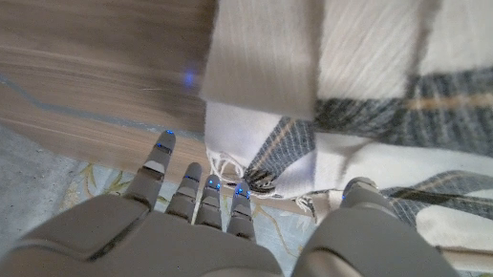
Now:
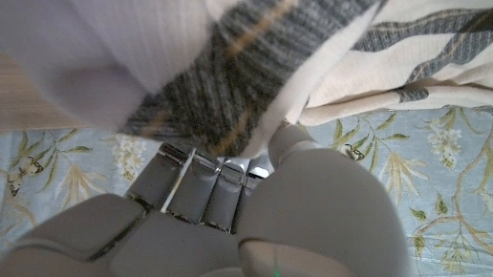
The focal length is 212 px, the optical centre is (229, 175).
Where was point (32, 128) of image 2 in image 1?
[128, 171]
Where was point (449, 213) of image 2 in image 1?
out of view
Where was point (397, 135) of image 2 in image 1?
out of view
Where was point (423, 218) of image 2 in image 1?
out of view
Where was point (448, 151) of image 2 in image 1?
out of view
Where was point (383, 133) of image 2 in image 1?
out of view
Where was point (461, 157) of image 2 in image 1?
out of view
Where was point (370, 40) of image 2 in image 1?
out of view
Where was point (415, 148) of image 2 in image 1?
out of view
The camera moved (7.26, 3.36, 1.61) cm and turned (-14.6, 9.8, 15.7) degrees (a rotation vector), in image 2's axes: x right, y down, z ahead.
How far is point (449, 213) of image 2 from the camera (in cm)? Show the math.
Match in image 1: out of view, so can't triangulate
Depth ≈ 45.1 cm
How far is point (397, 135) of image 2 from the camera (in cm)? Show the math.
Match in image 1: out of view, so can't triangulate
Depth ≈ 46.1 cm
